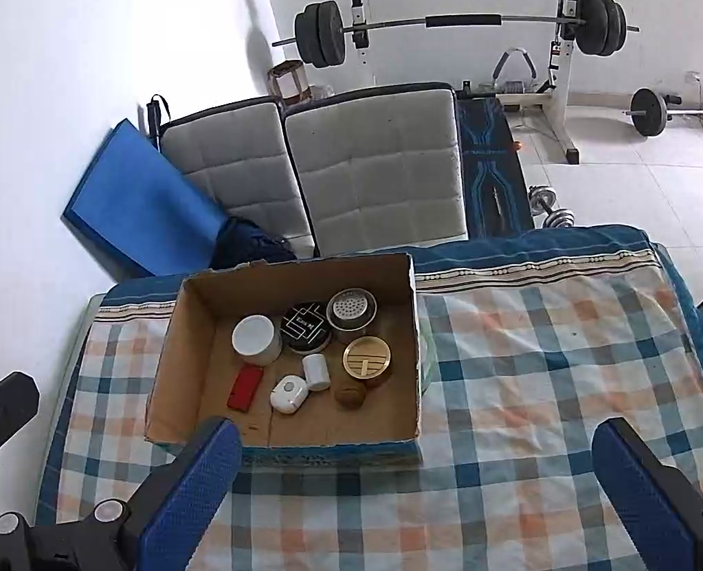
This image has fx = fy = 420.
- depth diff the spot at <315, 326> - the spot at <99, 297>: -21.5 centimeters
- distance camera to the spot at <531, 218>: 149.9 centimeters
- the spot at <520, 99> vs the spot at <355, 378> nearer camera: The spot at <355, 378>
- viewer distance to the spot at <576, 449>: 43.7 centimeters
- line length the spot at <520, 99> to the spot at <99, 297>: 218.0 centimeters
